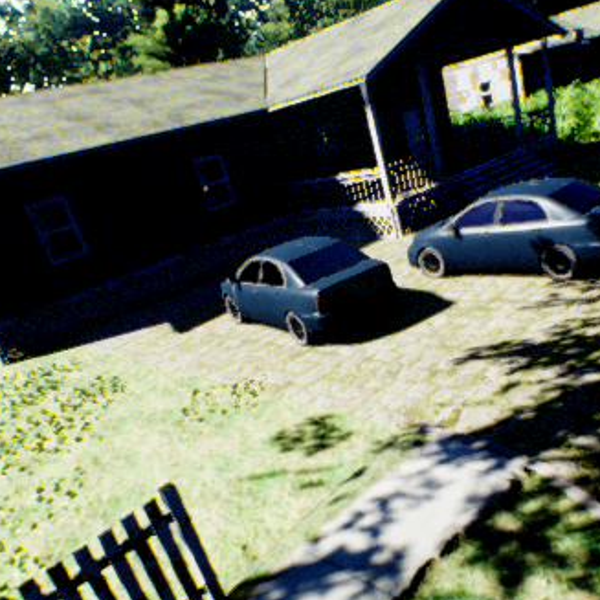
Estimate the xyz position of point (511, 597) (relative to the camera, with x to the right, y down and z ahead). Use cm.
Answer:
(162, 228, 412)

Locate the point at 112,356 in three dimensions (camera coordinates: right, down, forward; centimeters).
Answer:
(-420, 138, 1414)

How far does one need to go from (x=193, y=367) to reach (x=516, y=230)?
6.74m

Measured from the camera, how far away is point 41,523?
7.67 m

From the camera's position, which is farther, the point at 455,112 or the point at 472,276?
the point at 455,112

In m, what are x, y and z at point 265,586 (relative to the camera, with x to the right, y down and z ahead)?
(-0.30, 2.58, 5.12)

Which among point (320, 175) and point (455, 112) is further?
point (455, 112)

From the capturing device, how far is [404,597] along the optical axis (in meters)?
4.47

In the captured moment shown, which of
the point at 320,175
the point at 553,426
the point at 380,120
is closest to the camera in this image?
the point at 553,426

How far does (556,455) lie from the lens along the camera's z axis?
5.62m

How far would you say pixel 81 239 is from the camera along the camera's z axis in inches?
677

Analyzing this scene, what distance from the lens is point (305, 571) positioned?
5.13 m

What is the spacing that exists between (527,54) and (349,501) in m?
37.6

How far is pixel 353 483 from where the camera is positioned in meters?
6.23

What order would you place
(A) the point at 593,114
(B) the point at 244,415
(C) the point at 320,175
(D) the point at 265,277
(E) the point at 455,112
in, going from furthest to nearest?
(E) the point at 455,112 > (A) the point at 593,114 > (C) the point at 320,175 > (D) the point at 265,277 > (B) the point at 244,415

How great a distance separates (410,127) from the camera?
82.5 feet

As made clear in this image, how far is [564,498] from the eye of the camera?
494 cm

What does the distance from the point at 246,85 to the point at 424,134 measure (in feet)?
26.7

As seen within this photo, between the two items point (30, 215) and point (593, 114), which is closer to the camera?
point (30, 215)

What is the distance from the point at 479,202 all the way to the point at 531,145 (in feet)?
39.5

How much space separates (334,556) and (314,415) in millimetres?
3156

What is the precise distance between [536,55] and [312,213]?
25.6 meters

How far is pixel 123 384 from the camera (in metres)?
12.0
